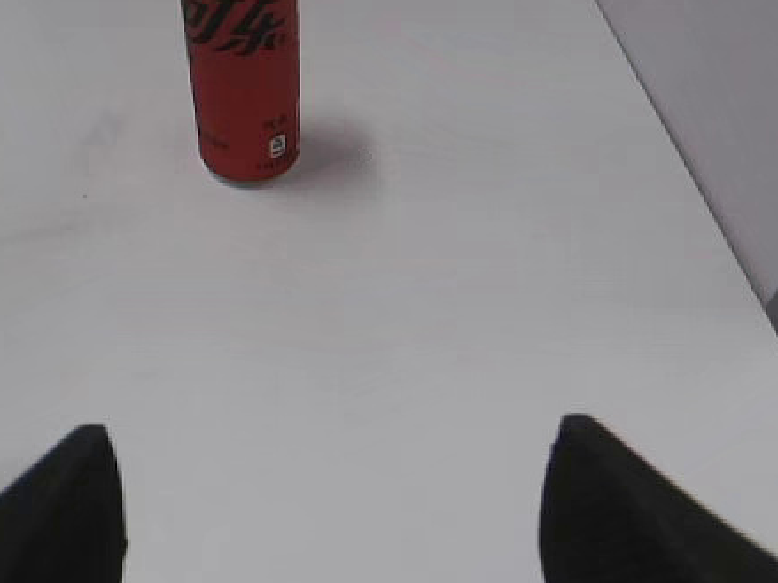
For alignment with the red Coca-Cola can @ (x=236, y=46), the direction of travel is left.
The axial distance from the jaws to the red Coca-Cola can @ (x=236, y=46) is 0.325 m.
